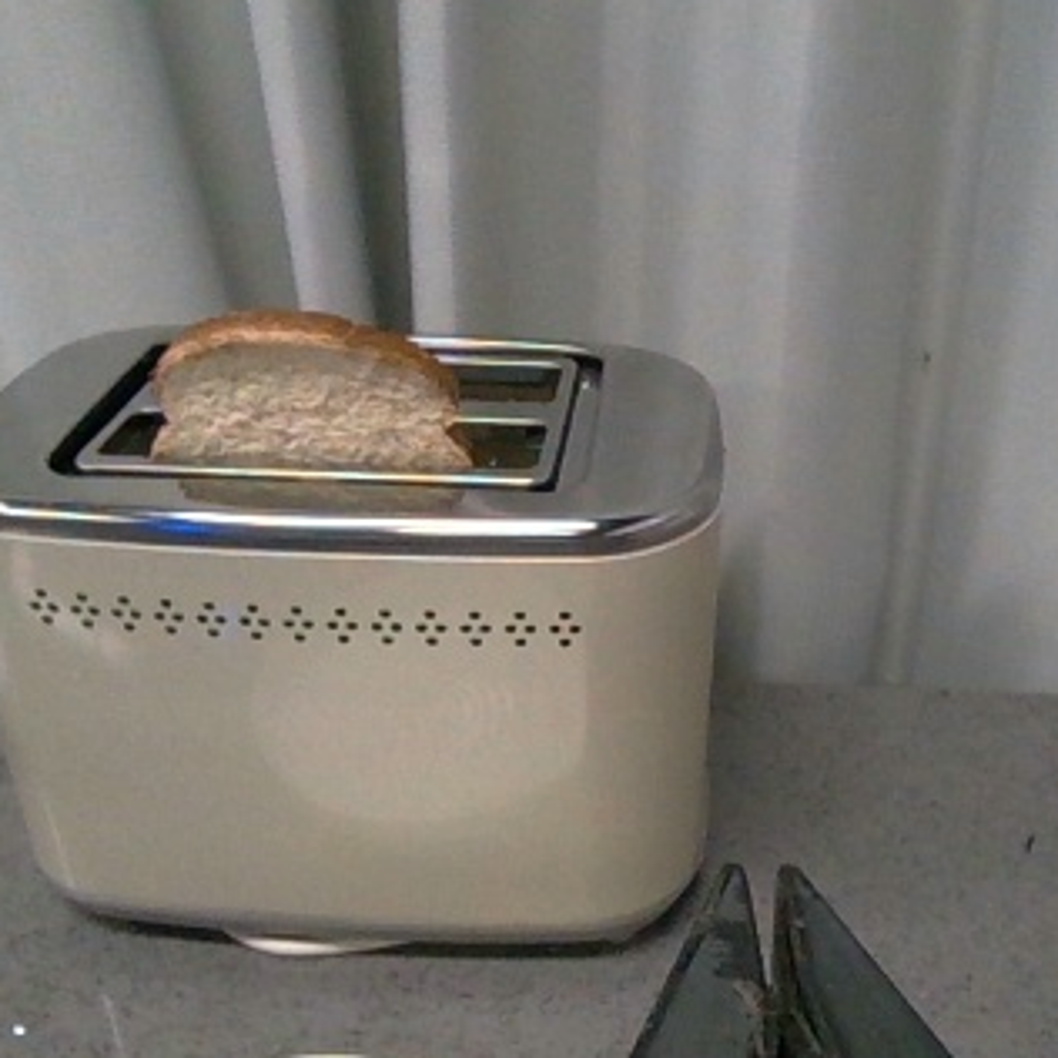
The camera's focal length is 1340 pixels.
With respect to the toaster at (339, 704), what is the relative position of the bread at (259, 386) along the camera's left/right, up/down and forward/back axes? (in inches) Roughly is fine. left by 1 in, then up by 4 in, then back by 1 in
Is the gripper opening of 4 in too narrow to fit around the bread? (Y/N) N
